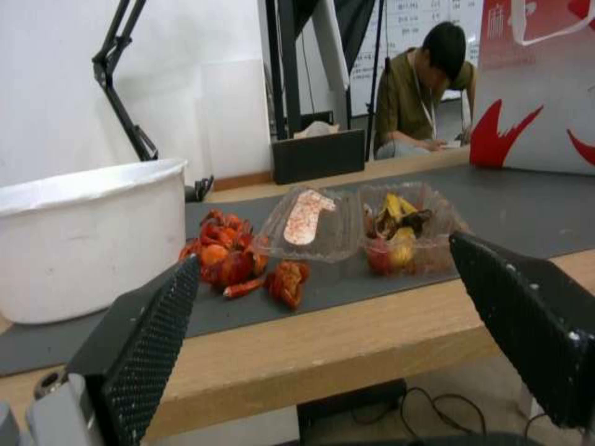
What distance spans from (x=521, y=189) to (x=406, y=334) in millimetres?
388

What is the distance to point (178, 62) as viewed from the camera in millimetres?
739

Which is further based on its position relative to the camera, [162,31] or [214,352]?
[162,31]

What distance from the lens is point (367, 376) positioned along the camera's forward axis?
7.99 inches

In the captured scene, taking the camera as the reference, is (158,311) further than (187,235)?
No

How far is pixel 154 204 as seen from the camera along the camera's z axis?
29.8 cm

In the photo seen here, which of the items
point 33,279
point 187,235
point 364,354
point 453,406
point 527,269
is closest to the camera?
point 527,269

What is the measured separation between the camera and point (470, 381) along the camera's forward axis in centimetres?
137.1

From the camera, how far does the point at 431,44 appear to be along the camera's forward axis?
149.1 cm

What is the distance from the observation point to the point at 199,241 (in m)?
0.36

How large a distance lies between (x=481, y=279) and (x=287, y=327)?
158 mm

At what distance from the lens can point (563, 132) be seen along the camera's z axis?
488mm

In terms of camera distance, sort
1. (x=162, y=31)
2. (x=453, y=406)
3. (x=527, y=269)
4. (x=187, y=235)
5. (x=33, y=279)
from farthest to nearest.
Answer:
1. (x=453, y=406)
2. (x=162, y=31)
3. (x=187, y=235)
4. (x=33, y=279)
5. (x=527, y=269)

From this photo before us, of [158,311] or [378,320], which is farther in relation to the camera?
[378,320]

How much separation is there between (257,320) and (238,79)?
1.908ft

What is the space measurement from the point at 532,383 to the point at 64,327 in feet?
1.11

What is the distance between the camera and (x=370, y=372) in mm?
203

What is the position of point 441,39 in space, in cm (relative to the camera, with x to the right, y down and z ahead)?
(69.3, -67.5, 144.6)

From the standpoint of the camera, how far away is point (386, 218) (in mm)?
358

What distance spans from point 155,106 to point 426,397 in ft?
4.33

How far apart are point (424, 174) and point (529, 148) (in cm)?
17.5

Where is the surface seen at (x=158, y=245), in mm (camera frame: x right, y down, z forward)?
(-143, 14, 314)

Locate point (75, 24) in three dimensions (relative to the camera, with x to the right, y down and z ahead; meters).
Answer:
(-0.510, -0.350, 0.691)
